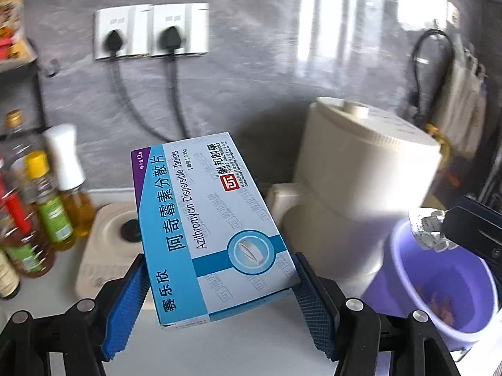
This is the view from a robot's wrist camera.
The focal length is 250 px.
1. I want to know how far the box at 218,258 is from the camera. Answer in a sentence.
The camera sees the box at 218,258 at a depth of 10.1 cm.
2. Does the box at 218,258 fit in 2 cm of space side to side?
no
